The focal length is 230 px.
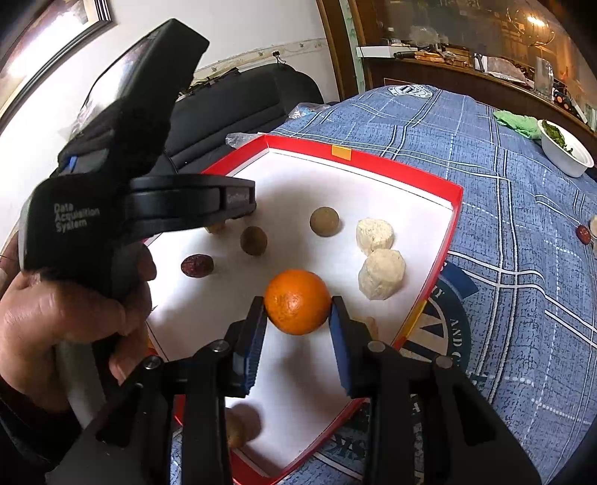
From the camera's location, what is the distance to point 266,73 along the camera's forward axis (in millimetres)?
892

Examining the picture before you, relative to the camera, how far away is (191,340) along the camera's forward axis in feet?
0.455

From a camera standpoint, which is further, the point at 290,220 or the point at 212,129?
the point at 212,129

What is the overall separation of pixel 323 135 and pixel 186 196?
0.992ft

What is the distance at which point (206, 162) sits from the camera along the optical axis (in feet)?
2.900

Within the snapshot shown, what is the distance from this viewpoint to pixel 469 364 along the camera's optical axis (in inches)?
3.62

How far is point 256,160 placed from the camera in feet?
0.929

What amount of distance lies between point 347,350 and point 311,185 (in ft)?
0.578

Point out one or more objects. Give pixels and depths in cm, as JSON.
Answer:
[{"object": "date", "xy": [196, 265], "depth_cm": 16.4}, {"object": "orange", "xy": [297, 302], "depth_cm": 9.9}]

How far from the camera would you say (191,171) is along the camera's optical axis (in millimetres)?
869

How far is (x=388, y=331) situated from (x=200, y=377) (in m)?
0.104

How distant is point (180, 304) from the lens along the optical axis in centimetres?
16.0

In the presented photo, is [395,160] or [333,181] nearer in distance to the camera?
[333,181]

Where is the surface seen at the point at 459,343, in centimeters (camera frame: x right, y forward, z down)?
(9.8, 10.3, 5.9)

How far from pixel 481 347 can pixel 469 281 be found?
0.159 feet

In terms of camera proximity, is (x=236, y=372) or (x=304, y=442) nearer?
(x=236, y=372)

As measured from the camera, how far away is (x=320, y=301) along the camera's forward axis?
10.2cm

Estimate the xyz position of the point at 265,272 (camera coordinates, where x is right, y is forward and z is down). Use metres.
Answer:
(-0.022, 0.164, 0.019)
